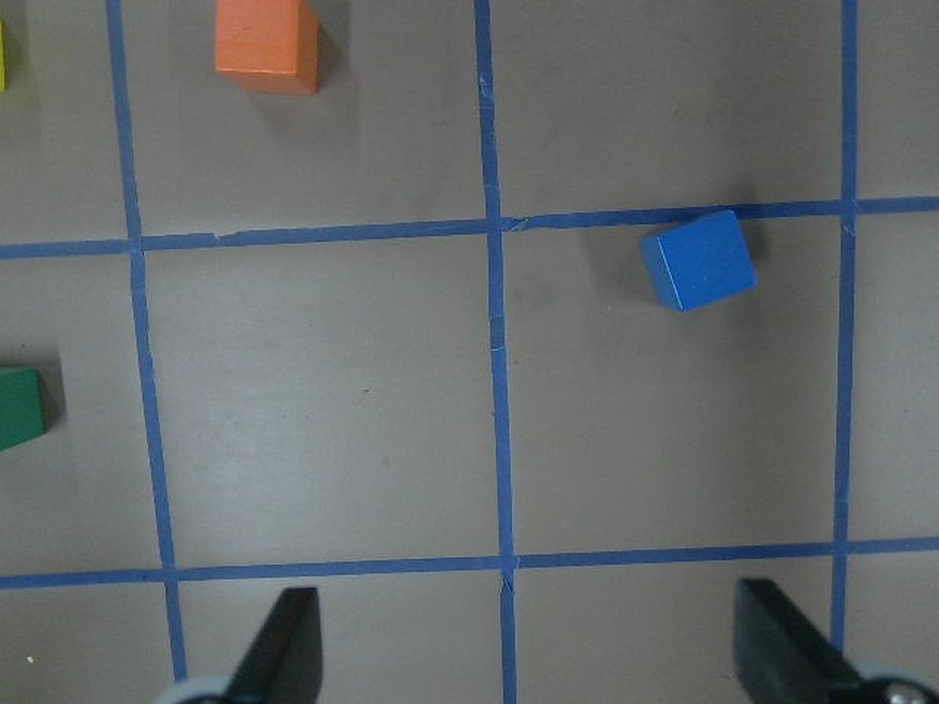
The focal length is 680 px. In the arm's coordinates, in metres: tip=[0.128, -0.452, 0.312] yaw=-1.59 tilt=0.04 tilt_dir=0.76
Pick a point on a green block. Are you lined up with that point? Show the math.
Green block: pixel (21, 407)
Going straight down, the gripper lands at: (504, 405)
Error right in the picture: about -0.328 m
Error up in the picture: about 0.005 m
Picture right, in the arm's axes = (cos(yaw), sin(yaw)) = (cos(-1.59), sin(-1.59)) = (-0.019, -1.000)
Picture up, in the arm's axes = (-sin(yaw), cos(yaw)) = (1.000, -0.019)
Move = error right * picture right + error up * picture up = -0.328 * (-0.019, -1.000) + 0.005 * (1.000, -0.019) = (0.011, 0.328) m
New position = tip + move = (0.128, -0.452) + (0.011, 0.328) = (0.139, -0.124) m
Length of the move = sqrt(0.011^2 + 0.328^2) = 0.328 m
Lined up (within 0.02 m)? 0.328 >= 0.02, so no
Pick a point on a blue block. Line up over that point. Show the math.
Blue block: pixel (699, 264)
Going straight down, the gripper lands at: (504, 405)
Error right in the picture: about 0.118 m
Error up in the picture: about 0.093 m
Picture right, in the arm's axes = (cos(yaw), sin(yaw)) = (cos(-1.59), sin(-1.59)) = (-0.019, -1.000)
Picture up, in the arm's axes = (-sin(yaw), cos(yaw)) = (1.000, -0.019)
Move = error right * picture right + error up * picture up = 0.118 * (-0.019, -1.000) + 0.093 * (1.000, -0.019) = (0.091, -0.120) m
New position = tip + move = (0.128, -0.452) + (0.091, -0.120) = (0.219, -0.572) m
Length of the move = sqrt(0.091^2 + (-0.120)^2) = 0.151 m
Lined up already (within 0.02 m)? 0.151 >= 0.02, so no
